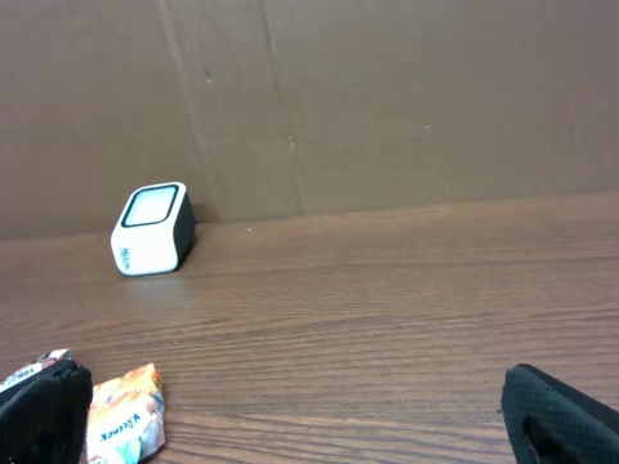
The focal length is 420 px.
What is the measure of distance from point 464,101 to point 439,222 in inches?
6.30

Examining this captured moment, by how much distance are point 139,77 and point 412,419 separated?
581mm

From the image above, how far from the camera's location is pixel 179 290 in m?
0.51

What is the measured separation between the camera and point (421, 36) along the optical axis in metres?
0.52

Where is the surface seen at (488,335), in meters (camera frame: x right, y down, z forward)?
(0.151, 0.088, 0.354)

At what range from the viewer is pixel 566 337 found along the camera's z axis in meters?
0.34

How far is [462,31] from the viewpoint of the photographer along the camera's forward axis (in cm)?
50.4

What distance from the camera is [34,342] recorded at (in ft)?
1.53

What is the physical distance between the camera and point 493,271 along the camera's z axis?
0.43m

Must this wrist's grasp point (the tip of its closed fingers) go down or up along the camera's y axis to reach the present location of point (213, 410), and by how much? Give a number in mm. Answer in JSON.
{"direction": "down", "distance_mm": 109}

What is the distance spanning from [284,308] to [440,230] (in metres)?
0.23

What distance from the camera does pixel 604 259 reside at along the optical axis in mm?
420

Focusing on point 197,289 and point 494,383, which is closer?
point 494,383

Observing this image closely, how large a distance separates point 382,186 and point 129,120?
16.01 inches

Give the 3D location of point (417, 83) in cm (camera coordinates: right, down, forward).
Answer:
(14.0, -19.3, 54.2)

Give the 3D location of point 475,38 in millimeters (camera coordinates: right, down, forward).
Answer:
(201, -235, 505)

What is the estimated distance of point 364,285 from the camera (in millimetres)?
454

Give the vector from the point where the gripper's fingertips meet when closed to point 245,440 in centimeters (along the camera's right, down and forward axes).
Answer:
(-4.5, 11.7, 20.8)

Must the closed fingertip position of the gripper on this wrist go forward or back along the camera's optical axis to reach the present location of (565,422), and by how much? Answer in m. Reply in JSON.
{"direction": "back", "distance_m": 0.019}

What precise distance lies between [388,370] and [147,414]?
0.19 m

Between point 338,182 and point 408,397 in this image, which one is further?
point 338,182

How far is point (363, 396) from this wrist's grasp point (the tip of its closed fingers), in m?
0.25

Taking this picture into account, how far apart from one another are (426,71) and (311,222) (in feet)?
0.85

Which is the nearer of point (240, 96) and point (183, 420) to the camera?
point (183, 420)

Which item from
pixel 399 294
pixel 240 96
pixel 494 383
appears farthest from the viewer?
pixel 240 96

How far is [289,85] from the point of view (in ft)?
1.89

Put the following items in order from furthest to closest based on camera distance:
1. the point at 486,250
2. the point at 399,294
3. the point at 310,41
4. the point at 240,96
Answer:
the point at 240,96 > the point at 310,41 > the point at 486,250 > the point at 399,294
